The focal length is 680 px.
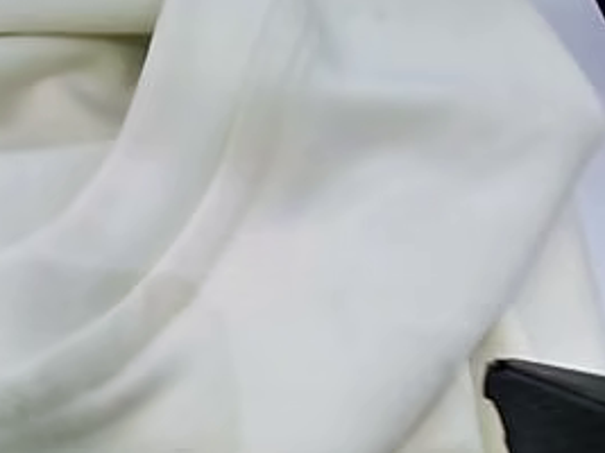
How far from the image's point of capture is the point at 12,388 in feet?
0.260

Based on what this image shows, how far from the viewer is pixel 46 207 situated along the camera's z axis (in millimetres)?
103

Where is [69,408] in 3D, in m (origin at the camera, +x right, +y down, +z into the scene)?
(-0.030, 0.023, 0.083)

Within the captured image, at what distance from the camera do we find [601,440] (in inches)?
2.82

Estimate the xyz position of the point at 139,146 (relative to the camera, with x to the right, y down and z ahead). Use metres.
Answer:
(-0.025, -0.012, 0.107)

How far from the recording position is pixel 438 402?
0.103m

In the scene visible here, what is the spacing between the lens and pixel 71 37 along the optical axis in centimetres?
12.5

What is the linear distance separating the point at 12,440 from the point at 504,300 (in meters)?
0.078

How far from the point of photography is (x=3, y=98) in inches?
4.46

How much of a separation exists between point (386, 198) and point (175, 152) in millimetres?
35

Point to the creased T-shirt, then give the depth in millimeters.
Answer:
[182,318], 96 millimeters

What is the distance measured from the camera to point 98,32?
0.415 ft

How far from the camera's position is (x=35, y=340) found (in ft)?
0.278
